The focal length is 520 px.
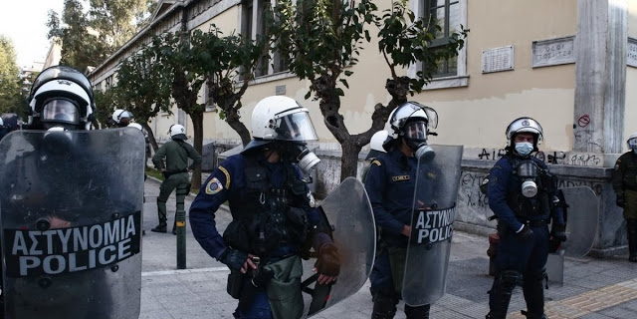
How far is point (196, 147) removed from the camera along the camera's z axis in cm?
1415

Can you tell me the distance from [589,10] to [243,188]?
6.63 m

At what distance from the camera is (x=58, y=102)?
283 cm

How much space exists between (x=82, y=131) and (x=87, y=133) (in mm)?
29

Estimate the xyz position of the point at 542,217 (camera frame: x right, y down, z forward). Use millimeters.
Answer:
(1719, 446, 4004)

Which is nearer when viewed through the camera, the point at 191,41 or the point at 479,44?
the point at 479,44

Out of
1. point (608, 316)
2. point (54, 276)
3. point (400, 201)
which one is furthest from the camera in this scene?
point (608, 316)

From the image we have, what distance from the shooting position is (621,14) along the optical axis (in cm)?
744

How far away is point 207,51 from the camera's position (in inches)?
435

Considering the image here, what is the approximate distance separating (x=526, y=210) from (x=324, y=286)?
6.20 ft

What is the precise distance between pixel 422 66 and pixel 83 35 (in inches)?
1712

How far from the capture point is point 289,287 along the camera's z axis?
2793 mm

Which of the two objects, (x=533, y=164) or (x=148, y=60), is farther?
(x=148, y=60)

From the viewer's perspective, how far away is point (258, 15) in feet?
55.5

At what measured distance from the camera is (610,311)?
5000mm

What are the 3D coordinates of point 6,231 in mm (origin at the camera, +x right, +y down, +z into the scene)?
(-1352, 313, 2266)

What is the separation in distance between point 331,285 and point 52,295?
141cm

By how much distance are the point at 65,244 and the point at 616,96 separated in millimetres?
7506

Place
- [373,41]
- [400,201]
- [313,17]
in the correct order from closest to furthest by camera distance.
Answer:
[400,201], [313,17], [373,41]

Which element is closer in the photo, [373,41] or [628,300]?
[628,300]

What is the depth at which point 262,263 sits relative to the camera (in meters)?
2.76

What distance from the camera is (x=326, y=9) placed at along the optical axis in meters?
7.52

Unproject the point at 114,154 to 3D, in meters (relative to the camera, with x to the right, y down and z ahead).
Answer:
(-0.99, -0.03, 2.54)
